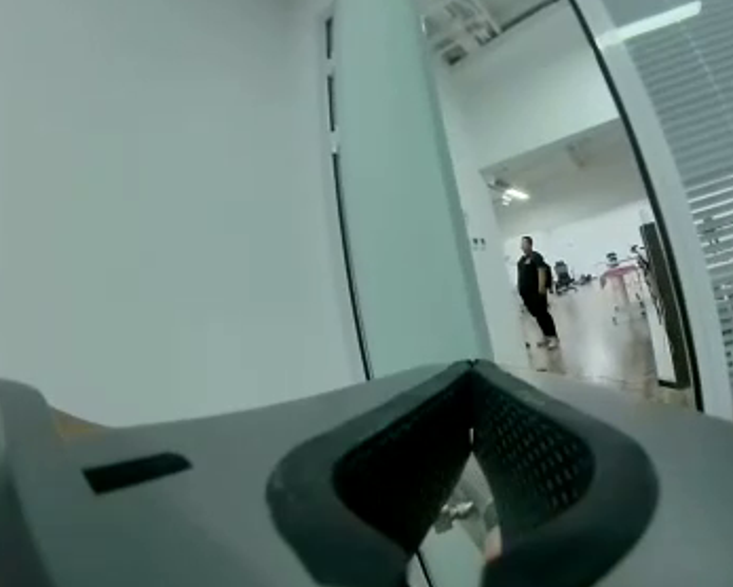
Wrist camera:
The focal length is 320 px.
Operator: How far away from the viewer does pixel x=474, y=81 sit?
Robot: approximately 234.7 centimeters
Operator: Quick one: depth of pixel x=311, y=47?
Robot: approximately 111.3 centimeters
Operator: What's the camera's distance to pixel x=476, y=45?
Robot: approximately 222.2 centimeters
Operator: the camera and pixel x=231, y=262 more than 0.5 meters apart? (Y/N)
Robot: Y
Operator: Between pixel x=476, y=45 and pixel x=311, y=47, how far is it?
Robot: approximately 206.3 centimeters
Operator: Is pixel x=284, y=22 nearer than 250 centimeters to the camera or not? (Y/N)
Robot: Y
